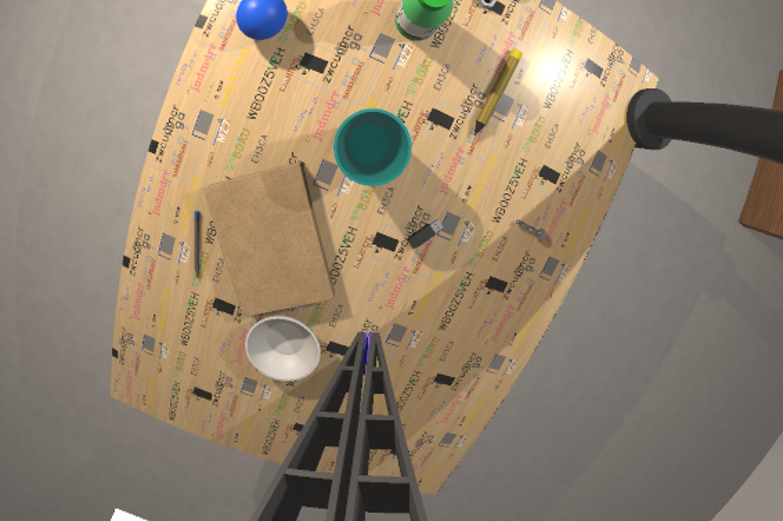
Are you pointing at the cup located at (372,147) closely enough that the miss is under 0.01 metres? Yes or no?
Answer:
No.
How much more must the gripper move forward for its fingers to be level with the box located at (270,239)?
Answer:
Roughly 0.256 metres.
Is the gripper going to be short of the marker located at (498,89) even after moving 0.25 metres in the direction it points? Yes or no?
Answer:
Yes.
